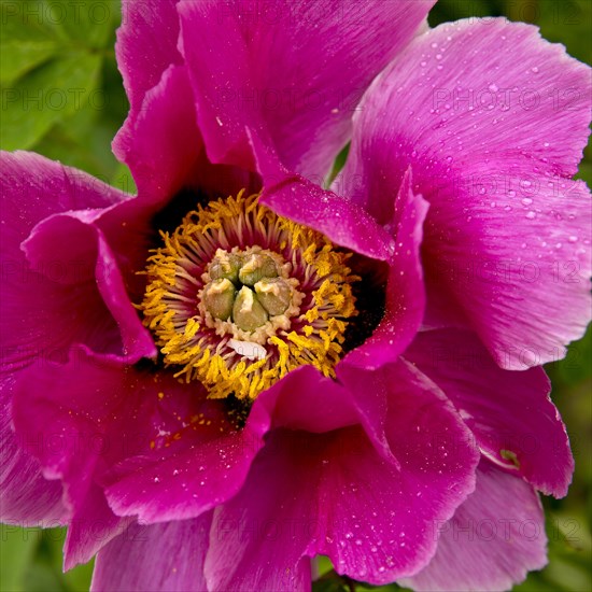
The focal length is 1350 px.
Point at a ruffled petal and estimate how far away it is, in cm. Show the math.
Position in the image: (135, 437)
Endpoints: (16, 400), (247, 471)
Apparent size = √((247 − 16)² + (471 − 400)²) = 242 px
Actual size ≈ 5.5 cm
Depth = focal length × actual size ÷ apparent size = 1350 × 5.5 ÷ 242 = 30.7 cm
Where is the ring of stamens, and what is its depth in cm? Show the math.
Position in the image: (253, 308)
Endpoints: (148, 289), (354, 308)
Apparent size = √((354 − 148)² + (308 − 289)²) = 207 px
Actual size ≈ 5.1 cm
Depth = focal length × actual size ÷ apparent size = 1350 × 5.1 ÷ 207 = 33.3 cm
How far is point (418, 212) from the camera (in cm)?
28.4
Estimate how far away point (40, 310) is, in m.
0.318
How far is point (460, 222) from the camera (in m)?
0.303
